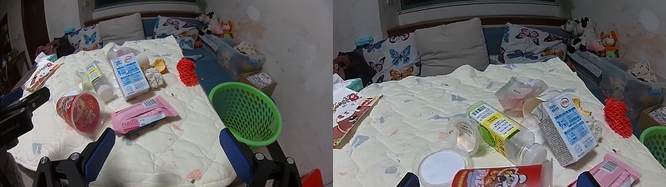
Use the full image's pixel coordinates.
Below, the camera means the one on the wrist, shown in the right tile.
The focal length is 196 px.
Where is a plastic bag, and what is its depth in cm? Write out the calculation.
Location: (521, 91)
Opposite edges: (509, 80), (527, 100)
Size in pixels = √((527 − 509)² + (100 − 80)²) = 27 px
Physical size ≈ 5.3 cm
Depth = focal length × physical size / size in pixels = 196 × 5.3 / 27 = 38.5 cm
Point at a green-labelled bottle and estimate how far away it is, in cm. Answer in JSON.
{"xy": [503, 132], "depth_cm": 30.2}
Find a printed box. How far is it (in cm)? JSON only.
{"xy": [339, 122], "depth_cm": 41.4}
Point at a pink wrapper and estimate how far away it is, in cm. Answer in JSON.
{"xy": [608, 185], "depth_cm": 22.5}
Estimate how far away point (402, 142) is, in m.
0.366
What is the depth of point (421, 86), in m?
0.598
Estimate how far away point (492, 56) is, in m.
1.697
